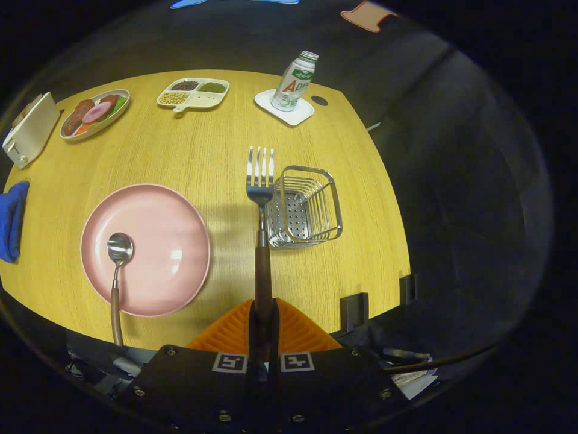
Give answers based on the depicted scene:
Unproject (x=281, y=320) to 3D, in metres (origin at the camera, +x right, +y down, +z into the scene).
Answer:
(-0.003, 0.074, 0.105)

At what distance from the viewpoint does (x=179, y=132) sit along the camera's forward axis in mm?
308

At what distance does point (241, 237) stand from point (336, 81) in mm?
782

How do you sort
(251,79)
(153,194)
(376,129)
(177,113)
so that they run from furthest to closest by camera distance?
(376,129), (251,79), (177,113), (153,194)

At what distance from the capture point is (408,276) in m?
0.39

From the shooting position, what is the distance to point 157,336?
0.590 ft

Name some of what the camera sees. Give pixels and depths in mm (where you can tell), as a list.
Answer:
- spoon [120,253]: 188 mm
- fork [260,181]
- wire cutlery holder [304,208]
- white toaster [31,130]
- wooden table [202,150]: 317 mm
- blue cloth [9,220]

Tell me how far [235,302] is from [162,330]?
12.9 cm

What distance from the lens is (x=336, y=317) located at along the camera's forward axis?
30.2cm

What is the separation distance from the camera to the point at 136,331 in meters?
0.17

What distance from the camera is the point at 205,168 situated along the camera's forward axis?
0.31m

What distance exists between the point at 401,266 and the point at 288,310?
41.5cm

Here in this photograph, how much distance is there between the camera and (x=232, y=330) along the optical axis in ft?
0.29

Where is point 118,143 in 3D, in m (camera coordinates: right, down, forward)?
(-0.334, -0.175, 0.245)

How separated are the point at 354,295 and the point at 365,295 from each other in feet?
0.07

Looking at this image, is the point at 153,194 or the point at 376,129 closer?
the point at 153,194

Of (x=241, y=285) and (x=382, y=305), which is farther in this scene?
(x=382, y=305)

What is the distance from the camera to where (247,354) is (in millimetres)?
66
